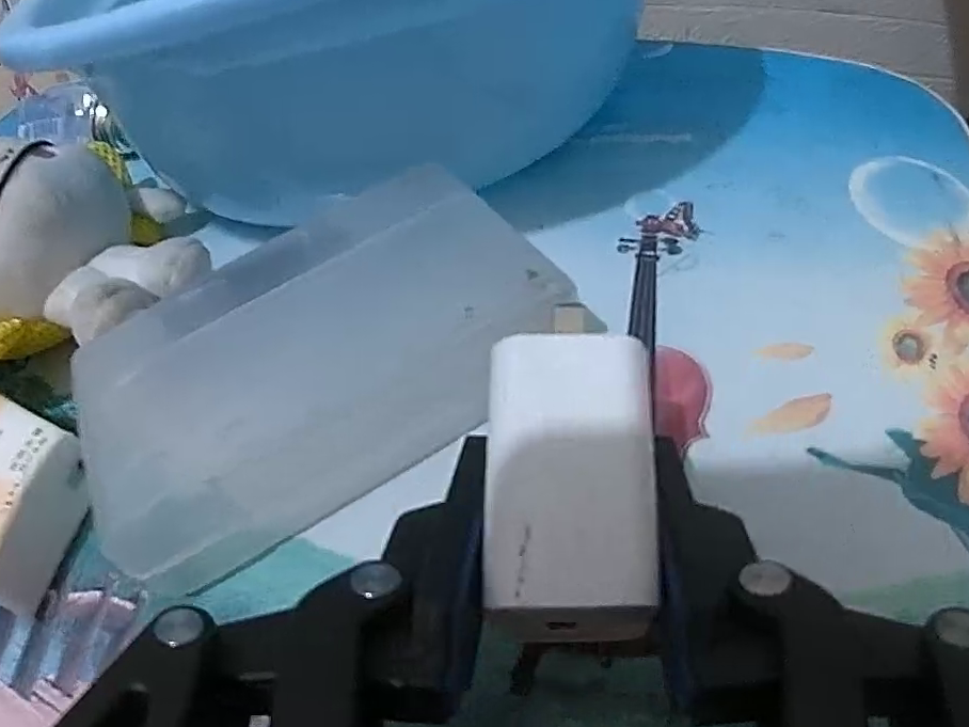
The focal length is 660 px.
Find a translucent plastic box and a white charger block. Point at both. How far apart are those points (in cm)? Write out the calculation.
Translucent plastic box: pixel (322, 364), depth ≈ 12.2 cm
White charger block: pixel (568, 471), depth ≈ 9.7 cm
Offset in the image plane ≈ 5.0 cm
Depth offset = 12.2 - 9.7 = 2.5 cm
Straight-line distance = sqrt(offset in the image plane^2 + depth offset^2) = sqrt(5.0^2 + 2.5^2) = 5.6 cm
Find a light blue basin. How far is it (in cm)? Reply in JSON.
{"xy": [365, 22], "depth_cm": 12.6}
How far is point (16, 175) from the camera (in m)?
0.138
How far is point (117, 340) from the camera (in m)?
0.127
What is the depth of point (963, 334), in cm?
15.4
